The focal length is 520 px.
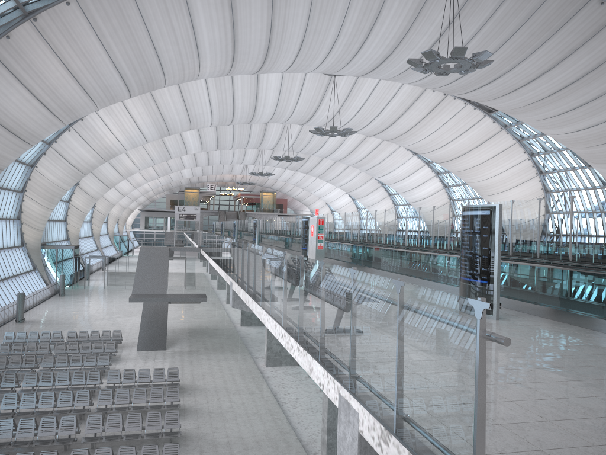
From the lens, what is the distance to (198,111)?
45.8 meters

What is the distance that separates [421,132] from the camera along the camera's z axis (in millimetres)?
51268

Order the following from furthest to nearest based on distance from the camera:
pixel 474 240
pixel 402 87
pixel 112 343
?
pixel 402 87 > pixel 112 343 > pixel 474 240

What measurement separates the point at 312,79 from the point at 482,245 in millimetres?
37814

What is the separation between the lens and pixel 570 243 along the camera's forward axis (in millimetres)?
10511

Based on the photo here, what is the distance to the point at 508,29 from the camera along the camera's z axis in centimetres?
2952

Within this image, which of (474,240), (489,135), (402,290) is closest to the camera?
(402,290)

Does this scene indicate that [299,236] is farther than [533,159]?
No

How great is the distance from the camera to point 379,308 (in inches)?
154

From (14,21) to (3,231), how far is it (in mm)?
22130

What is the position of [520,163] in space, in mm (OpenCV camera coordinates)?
(21327, -6296, 51463)

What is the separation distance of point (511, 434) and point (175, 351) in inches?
966

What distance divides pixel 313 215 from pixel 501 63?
14984mm

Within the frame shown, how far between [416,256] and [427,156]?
44624mm

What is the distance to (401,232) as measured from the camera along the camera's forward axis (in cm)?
1849

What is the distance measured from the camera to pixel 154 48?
88.5 feet

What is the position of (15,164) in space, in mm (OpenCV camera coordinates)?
(-21002, -4597, 38282)

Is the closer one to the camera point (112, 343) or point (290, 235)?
point (112, 343)

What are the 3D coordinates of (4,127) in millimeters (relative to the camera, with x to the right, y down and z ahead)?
(-14992, -5037, 26353)

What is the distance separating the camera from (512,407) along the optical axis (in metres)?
4.22

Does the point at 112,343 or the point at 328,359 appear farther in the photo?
the point at 112,343

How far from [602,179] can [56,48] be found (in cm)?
4318

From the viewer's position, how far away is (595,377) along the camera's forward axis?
5203 millimetres
